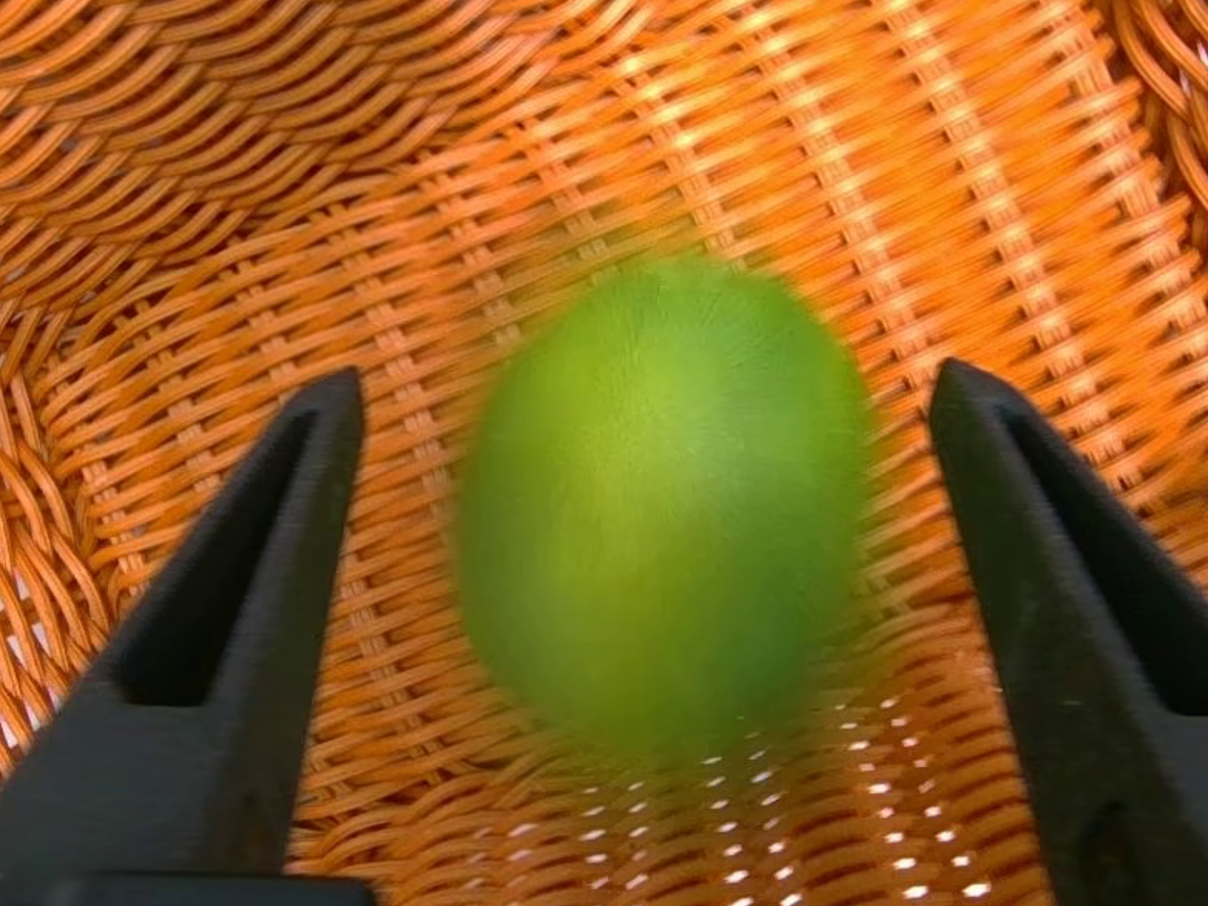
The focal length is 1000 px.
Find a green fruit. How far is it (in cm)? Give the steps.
Location: (741, 471)
Endpoints: (640, 760), (681, 261)
Apparent size = √((681 − 640)² + (760 − 261)²) = 501 px
True size ≈ 9.1 cm
Depth = focal length × true size / apparent size = 1000 × 9.1 / 501 = 18.2 cm
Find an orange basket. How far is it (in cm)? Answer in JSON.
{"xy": [104, 152], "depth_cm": 17.7}
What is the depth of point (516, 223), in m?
0.197
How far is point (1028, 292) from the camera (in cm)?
17.9
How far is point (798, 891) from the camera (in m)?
0.142
